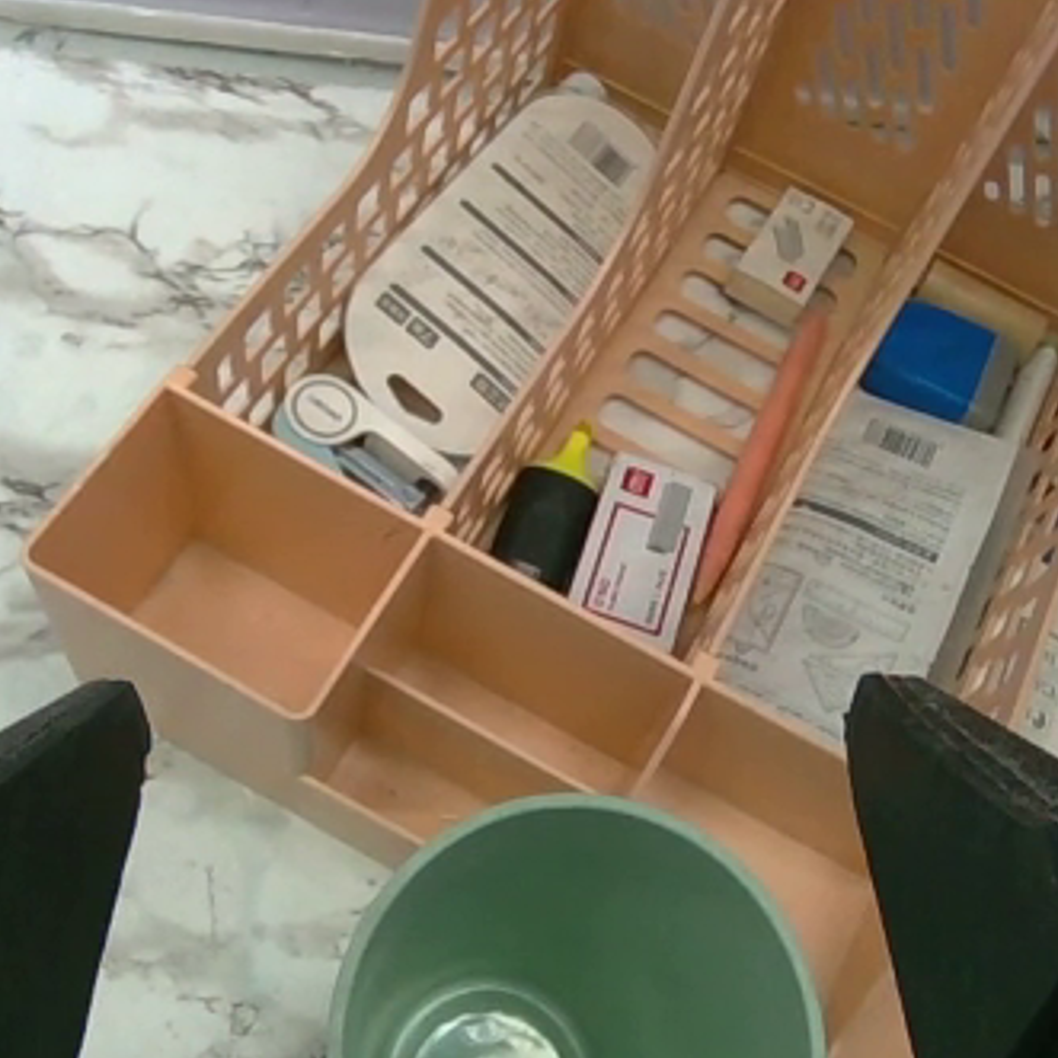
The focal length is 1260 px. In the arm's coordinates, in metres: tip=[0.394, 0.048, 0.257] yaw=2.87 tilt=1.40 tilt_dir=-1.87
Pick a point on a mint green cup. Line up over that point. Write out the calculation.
Mint green cup: at (580, 1037)
Going straight down, the gripper lands at: (424, 912)
Offset right in the picture ≈ 0.050 m
Offset up in the picture ≈ -0.007 m
Picture right, in the arm's axes = (cos(yaw), sin(yaw)) = (cos(2.87), sin(2.87)) = (-0.963, 0.268)
Picture up, in the arm's axes = (-sin(yaw), cos(yaw)) = (-0.268, -0.963)
Move = offset right × picture right + offset up × picture up = 0.050 × (-0.963, 0.268) + (-0.007) × (-0.268, -0.963) = (-0.046, 0.020) m
Goal = tip + move = (0.394, 0.048) + (-0.046, 0.020) = (0.348, 0.068) m
Distance to move = √((-0.046)² + 0.020²) = 0.050 m
Already lined up (within 0.02 m)? 0.050 ≥ 0.02, so no
